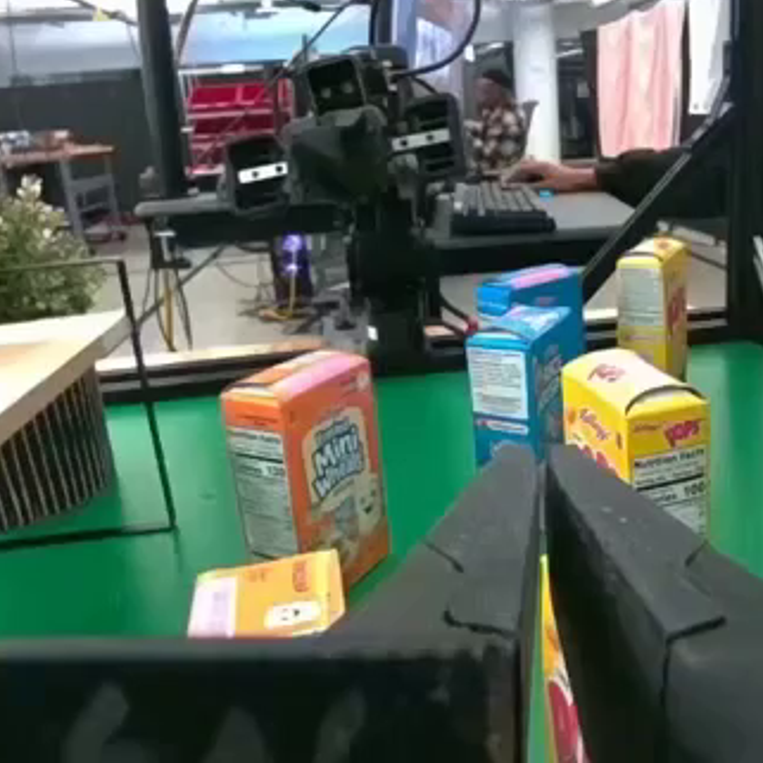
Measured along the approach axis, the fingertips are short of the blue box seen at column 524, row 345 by 12.1in.
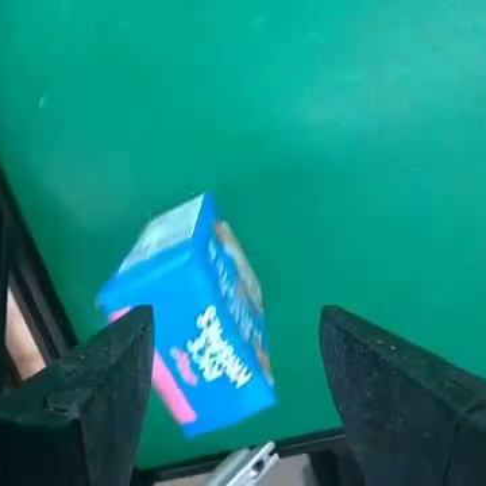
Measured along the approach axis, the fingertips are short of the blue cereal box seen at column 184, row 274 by 1.9in.
